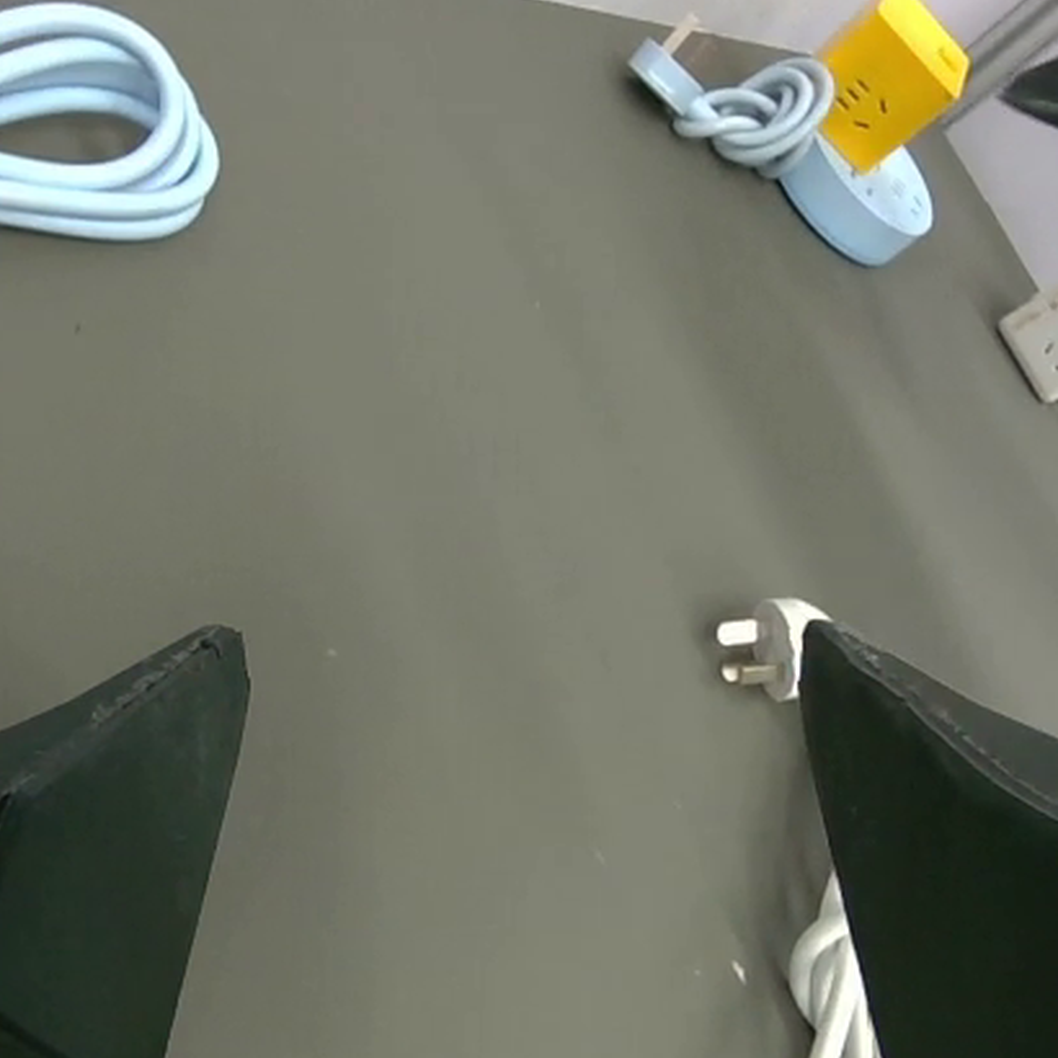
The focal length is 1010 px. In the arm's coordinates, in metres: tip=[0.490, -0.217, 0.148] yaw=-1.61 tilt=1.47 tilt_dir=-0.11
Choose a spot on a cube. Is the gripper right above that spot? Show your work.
Cube: at (886, 65)
Where the gripper would land: (238, 845)
Error right in the image ≈ 0.230 m
Error up in the image ≈ 0.385 m
Image right, in the arm's axes = (cos(yaw), sin(yaw)) = (cos(-1.61), sin(-1.61)) = (-0.039, -0.999)
Image up, in the arm's axes = (-sin(yaw), cos(yaw)) = (0.999, -0.039)
Move = error right × image right + error up × image up = 0.230 × (-0.039, -0.999) + 0.385 × (0.999, -0.039) = (0.376, -0.245) m
Goal = tip + move = (0.490, -0.217) + (0.376, -0.245) = (0.866, -0.462) m
Distance to move = √(0.376² + (-0.245)²) = 0.449 m
Lined up (within 0.02 m)? 0.449 ≥ 0.02, so no
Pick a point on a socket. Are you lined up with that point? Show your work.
Socket: at (865, 202)
Where the gripper would land: (238, 845)
Error right in the image ≈ 0.259 m
Error up in the image ≈ 0.353 m
Image right, in the arm's axes = (cos(yaw), sin(yaw)) = (cos(-1.61), sin(-1.61)) = (-0.039, -0.999)
Image up, in the arm's axes = (-sin(yaw), cos(yaw)) = (0.999, -0.039)
Move = error right × image right + error up × image up = 0.259 × (-0.039, -0.999) + 0.353 × (0.999, -0.039) = (0.343, -0.273) m
Goal = tip + move = (0.490, -0.217) + (0.343, -0.273) = (0.833, -0.490) m
Distance to move = √(0.343² + (-0.273)²) = 0.438 m
Lined up (within 0.02 m)? 0.438 ≥ 0.02, so no
